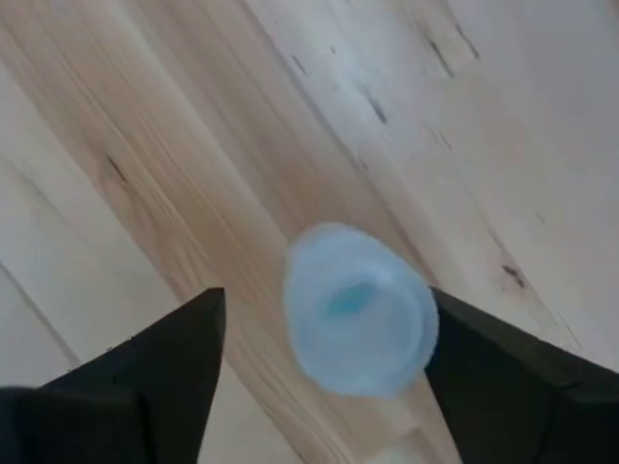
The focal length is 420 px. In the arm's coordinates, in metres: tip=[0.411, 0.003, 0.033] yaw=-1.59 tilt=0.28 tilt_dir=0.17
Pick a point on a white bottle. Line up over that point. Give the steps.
White bottle: pixel (361, 309)
Where the gripper would land: (324, 306)
Error right in the picture ≈ 0.007 m
Error up in the picture ≈ 0.004 m
Picture right, in the arm's axes = (cos(yaw), sin(yaw)) = (cos(-1.59), sin(-1.59)) = (-0.019, -1.000)
Picture up, in the arm's axes = (-sin(yaw), cos(yaw)) = (1.000, -0.019)
Move = error right · picture right + error up · picture up = 0.007 · (-0.019, -1.000) + 0.004 · (1.000, -0.019) = (0.004, -0.007) m
Goal = tip + move = (0.411, 0.003) + (0.004, -0.007) = (0.415, -0.004) m
Distance to move = √(0.004² + (-0.007)²) = 0.008 m
Lined up before the move (within 0.02 m)? 0.008 < 0.02, so yes
